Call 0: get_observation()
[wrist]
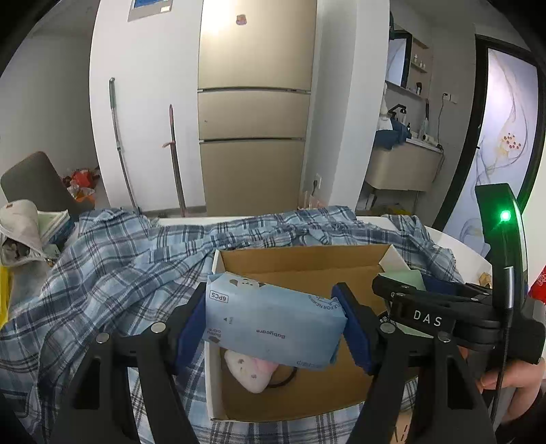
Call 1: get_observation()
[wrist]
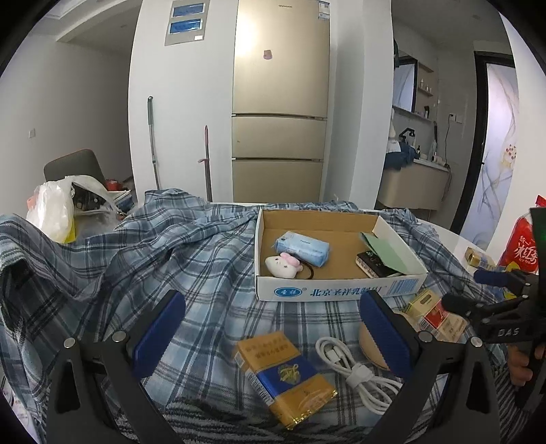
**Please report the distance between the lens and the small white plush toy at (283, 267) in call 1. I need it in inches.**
About 10.4 inches

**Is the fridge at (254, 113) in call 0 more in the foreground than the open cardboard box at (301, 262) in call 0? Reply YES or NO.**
NO

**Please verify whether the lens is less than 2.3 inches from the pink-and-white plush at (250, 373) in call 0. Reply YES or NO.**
NO

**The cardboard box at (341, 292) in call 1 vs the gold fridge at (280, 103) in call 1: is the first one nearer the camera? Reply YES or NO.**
YES

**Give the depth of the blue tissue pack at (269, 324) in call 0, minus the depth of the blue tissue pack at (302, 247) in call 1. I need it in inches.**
-8.2 inches

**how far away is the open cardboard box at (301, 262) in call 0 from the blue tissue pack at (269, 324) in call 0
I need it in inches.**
About 6.8 inches

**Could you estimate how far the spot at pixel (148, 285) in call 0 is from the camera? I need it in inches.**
About 8.5 inches

